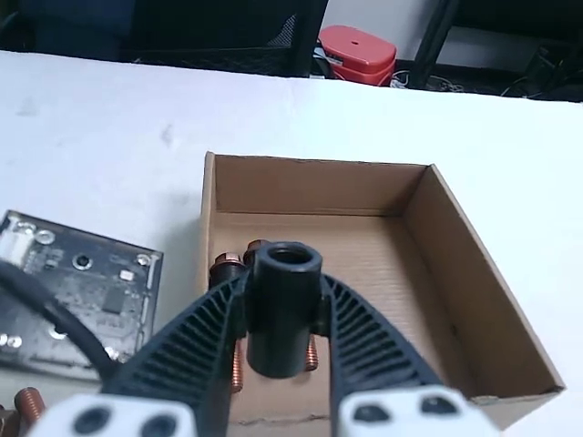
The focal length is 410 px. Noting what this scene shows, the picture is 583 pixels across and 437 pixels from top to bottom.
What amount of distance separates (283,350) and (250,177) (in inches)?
8.99

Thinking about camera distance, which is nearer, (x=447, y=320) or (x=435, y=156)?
(x=447, y=320)

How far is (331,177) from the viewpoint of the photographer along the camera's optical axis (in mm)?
348

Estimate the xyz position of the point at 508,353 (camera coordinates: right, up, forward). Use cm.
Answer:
(13.5, -8.7, 26.6)

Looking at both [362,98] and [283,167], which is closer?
[283,167]

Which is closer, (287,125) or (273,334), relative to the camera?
(273,334)

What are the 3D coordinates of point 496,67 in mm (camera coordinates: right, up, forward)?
(1027, 787, 2149)

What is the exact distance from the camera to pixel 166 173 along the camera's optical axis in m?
0.370

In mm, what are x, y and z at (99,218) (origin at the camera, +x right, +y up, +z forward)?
(-155, 0, 320)

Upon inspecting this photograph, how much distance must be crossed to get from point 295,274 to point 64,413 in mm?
63

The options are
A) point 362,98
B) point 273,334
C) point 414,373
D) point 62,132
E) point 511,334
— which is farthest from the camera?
point 362,98

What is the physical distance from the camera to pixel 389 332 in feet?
0.333

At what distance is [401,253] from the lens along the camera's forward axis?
362 mm

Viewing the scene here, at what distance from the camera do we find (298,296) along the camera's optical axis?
12.0cm

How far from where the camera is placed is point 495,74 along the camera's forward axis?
2.167 metres

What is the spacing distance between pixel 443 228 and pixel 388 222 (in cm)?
6.0

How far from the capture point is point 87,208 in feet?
1.069

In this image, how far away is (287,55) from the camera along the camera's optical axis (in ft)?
2.559

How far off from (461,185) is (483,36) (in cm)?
193.8

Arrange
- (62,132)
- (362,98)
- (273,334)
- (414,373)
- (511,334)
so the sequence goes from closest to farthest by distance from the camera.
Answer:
(414,373)
(273,334)
(511,334)
(62,132)
(362,98)

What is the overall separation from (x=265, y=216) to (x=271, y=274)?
0.829ft

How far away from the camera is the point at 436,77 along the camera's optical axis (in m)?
2.143

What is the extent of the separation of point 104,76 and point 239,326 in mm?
441
